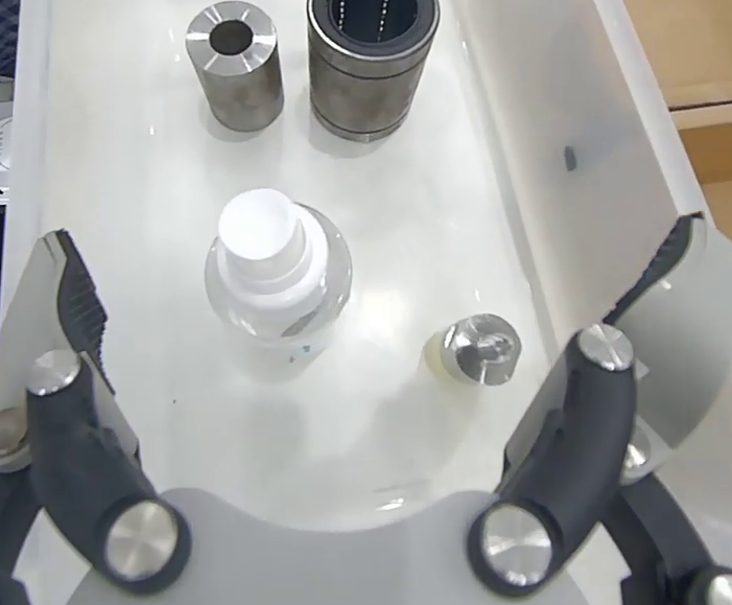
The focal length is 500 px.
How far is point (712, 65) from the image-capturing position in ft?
0.840

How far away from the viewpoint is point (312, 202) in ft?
0.767

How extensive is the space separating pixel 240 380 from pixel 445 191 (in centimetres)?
12.7

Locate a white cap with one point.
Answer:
(277,282)

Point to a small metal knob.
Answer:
(476, 349)

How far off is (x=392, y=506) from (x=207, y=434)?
0.266 feet

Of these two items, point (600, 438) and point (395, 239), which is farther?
point (395, 239)

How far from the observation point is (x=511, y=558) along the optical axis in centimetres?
6.2

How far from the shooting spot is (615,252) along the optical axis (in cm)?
17.5

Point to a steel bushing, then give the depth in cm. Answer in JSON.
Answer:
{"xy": [233, 67], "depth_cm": 18.6}

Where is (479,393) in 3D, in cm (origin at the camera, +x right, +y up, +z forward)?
(4.8, -3.9, 22.9)

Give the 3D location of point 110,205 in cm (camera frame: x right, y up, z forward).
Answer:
(-11.8, 4.3, 21.9)

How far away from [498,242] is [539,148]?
48 mm

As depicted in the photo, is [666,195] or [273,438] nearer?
[666,195]

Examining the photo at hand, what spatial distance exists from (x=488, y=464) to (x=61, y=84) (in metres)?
0.216

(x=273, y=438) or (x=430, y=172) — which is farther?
(x=430, y=172)

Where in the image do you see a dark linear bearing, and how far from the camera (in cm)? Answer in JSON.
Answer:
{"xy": [376, 50], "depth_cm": 17.0}

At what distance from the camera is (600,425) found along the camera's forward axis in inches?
3.11

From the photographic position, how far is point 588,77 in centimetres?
16.5

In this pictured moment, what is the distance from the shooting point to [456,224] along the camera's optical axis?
238 mm

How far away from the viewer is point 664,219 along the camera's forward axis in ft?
0.481
